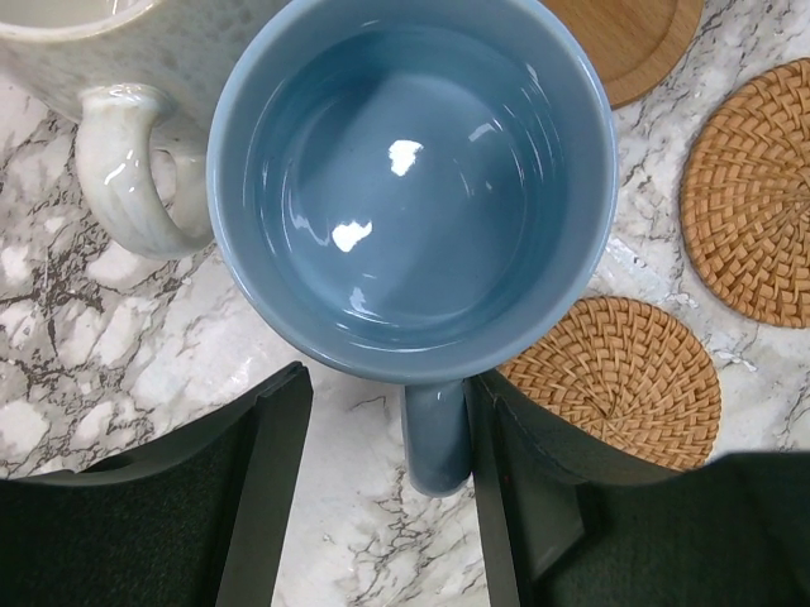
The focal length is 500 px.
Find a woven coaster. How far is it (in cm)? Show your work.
Location: (747, 177)
Edge pixels: (745, 85), (745, 314)
Apparent span = 314 − 85 = 229 px
Physical span ≈ 9.0 cm
Depth = focal length × physical span / apparent span = 500 × 9.0 / 229 = 19.7 cm
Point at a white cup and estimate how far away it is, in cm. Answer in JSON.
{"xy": [136, 70], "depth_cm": 11.2}
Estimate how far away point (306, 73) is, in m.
0.120
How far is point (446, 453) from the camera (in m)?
0.132
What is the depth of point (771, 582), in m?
0.030
